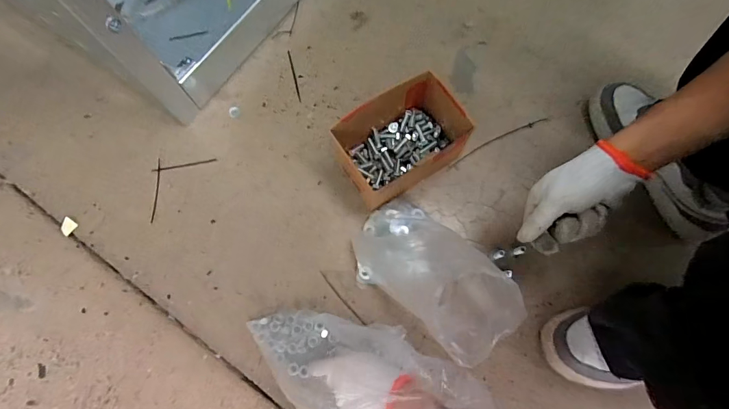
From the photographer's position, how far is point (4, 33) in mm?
712

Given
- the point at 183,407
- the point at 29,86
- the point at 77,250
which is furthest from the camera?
the point at 29,86

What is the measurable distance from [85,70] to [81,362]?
0.486m

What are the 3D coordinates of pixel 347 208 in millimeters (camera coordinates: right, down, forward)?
(-29, 7, 632)

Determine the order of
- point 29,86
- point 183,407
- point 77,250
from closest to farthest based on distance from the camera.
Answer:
point 183,407 → point 77,250 → point 29,86

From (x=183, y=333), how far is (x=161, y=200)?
0.217 m

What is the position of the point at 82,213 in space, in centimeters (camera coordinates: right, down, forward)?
(-46.0, 1.4, 62.8)

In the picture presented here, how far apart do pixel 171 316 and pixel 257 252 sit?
0.158 metres

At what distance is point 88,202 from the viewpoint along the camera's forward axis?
633 millimetres

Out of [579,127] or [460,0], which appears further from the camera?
[460,0]

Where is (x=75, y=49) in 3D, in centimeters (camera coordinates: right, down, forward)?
(-51.2, -27.4, 68.1)

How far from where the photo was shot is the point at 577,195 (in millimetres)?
418

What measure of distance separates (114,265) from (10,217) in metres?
0.198

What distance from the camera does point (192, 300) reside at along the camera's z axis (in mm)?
595

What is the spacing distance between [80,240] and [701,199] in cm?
93.7

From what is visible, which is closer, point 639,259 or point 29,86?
point 639,259

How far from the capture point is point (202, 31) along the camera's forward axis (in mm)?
689

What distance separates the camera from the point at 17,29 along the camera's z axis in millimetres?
710

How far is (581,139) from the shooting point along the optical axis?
0.642 m

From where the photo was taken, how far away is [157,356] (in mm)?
572

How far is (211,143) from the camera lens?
25.80 inches

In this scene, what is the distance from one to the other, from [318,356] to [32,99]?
0.662m

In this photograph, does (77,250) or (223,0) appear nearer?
(77,250)
